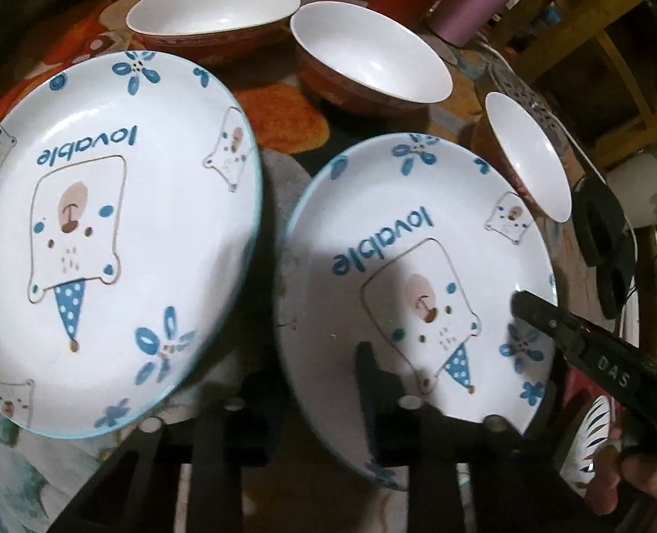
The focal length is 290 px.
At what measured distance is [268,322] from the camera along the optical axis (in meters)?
0.129

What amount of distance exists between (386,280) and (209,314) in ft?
0.287

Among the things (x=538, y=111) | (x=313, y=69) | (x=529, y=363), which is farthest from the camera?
(x=538, y=111)

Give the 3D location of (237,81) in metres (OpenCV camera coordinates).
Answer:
(-0.059, -0.120, 0.151)

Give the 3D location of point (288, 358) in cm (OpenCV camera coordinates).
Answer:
(-1.4, 3.1, 9.3)

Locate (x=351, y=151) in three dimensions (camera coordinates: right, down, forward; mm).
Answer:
(10, -50, 116)

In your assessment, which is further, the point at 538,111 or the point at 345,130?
the point at 538,111

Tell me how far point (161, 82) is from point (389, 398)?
177mm

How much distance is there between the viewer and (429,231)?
15.9 centimetres

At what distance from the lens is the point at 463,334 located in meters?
0.153

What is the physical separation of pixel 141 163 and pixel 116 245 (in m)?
0.043

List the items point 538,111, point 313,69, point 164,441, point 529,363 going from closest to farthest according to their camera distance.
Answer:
point 164,441 < point 313,69 < point 529,363 < point 538,111

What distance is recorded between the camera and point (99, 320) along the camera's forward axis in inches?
3.71

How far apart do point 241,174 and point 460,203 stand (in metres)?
0.132

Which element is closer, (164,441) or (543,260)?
(164,441)

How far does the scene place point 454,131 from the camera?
8.18 inches

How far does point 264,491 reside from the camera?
0.352 feet

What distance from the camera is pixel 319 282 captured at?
12.8 cm

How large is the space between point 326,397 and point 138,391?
0.242 feet

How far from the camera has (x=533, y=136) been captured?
0.614 feet

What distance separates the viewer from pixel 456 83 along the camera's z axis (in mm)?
236

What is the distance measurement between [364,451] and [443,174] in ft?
0.502

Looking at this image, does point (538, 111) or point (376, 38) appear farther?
point (538, 111)
